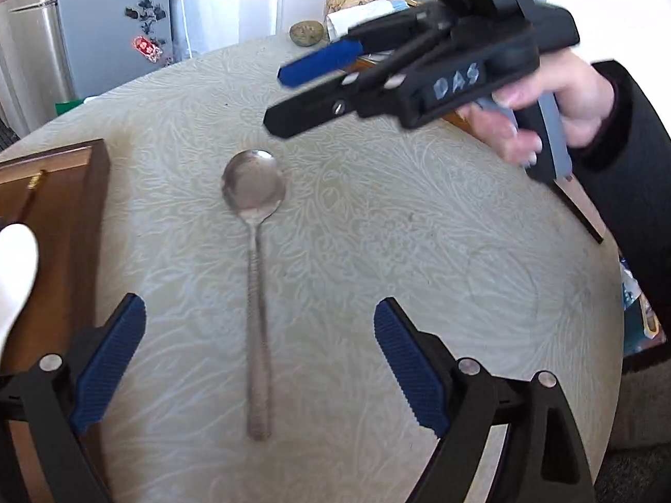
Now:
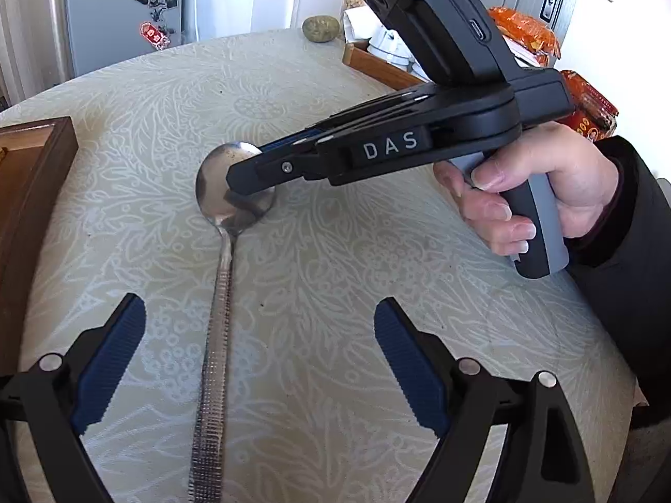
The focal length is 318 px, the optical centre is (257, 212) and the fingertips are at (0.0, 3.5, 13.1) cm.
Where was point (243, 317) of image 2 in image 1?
[273, 284]
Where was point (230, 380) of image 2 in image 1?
[268, 331]
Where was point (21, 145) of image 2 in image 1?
[61, 166]
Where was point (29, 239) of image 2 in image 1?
[89, 244]
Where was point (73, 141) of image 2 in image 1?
[107, 159]
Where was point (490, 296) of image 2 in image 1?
[468, 256]
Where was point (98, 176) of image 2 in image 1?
[135, 187]
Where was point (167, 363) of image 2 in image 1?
[219, 325]
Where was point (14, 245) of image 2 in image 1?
[78, 250]
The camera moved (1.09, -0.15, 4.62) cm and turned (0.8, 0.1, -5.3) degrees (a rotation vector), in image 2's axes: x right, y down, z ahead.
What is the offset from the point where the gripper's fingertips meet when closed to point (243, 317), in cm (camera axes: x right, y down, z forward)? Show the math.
Match in image 1: (273, 284)
Lens distortion: too large to triangulate
Estimated depth ≈ 13.6 cm
Right of the camera ≈ -0.6 cm
Down from the camera ≈ 4.7 cm
Offset = (right, down, depth) - fingertips = (-0.6, 4.7, 13.6) - (0.0, 3.5, 13.1) = (-0.6, 1.2, 0.5) cm
Is that point where the fingertips would close? maybe
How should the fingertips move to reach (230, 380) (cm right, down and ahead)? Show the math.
Match in image 1: (268, 331)
Lens distortion: too large to triangulate
Estimated depth ≈ 11.6 cm
Right of the camera ≈ -1.1 cm
Down from the camera ≈ 6.8 cm
Offset = (right, down, depth) - fingertips = (-1.1, 6.8, 11.6) - (0.0, 3.5, 13.1) = (-1.1, 3.3, -1.5) cm
Is that point where the fingertips would close? no
